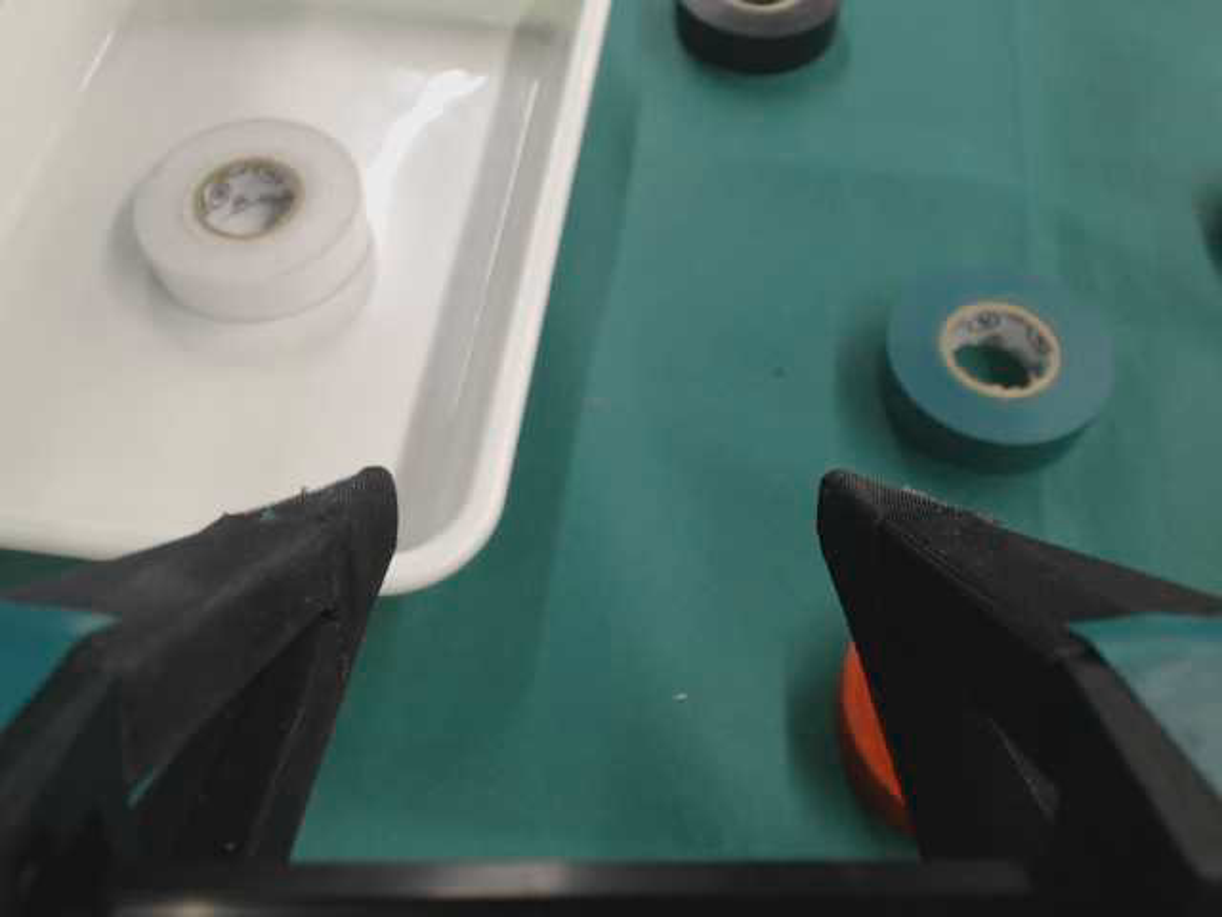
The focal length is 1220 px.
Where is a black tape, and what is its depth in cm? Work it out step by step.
Position in the image: (753, 37)
Edges: (680, 36), (833, 36)
Apparent size = 833 − 680 = 153 px
Real size ≈ 6.0 cm
Depth = focal length × real size ÷ apparent size = 1220 × 6.0 ÷ 153 = 47.8 cm
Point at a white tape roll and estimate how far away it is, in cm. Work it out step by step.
Position in the image: (252, 224)
Edges: (140, 242), (363, 200)
Apparent size = √((363 − 140)² + (242 − 200)²) = 227 px
Real size ≈ 7.5 cm
Depth = focal length × real size ÷ apparent size = 1220 × 7.5 ÷ 227 = 40.3 cm
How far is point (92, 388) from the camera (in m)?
0.396
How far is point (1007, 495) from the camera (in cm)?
37.9
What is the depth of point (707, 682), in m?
0.346
